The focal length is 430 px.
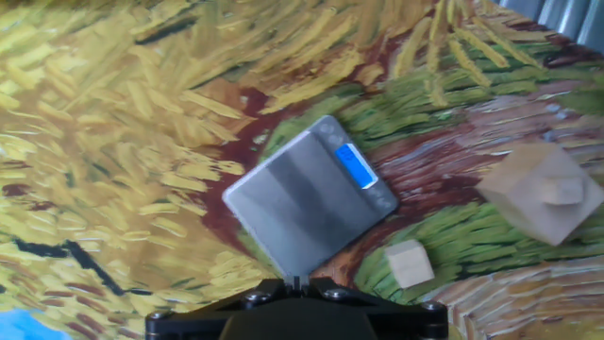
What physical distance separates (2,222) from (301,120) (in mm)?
295

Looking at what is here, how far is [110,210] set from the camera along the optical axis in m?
0.40

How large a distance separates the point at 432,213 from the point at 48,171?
35.8 cm

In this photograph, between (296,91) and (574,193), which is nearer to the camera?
(574,193)

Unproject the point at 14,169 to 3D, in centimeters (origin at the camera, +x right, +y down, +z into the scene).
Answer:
(-27.0, 0.3, 39.7)

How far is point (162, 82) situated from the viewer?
1.289 feet

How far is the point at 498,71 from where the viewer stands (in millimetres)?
390

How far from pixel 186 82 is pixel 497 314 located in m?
0.36

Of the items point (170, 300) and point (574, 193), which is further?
point (170, 300)

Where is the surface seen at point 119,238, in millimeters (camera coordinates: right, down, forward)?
(-173, 67, 399)

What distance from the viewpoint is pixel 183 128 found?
39.4 centimetres

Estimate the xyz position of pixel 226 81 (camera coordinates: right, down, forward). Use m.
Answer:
(-0.073, -0.078, 0.392)

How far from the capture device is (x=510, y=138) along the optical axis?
392 millimetres

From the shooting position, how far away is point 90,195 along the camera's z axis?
1.304 feet

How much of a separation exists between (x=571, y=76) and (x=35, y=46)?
491mm

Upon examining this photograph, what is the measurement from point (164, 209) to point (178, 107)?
9.5 centimetres

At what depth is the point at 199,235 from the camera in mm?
398

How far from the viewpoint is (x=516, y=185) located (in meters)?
0.34

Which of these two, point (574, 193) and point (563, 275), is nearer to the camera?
point (574, 193)

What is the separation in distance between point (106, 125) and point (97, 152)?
27 millimetres

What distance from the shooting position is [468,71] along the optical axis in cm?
39.0
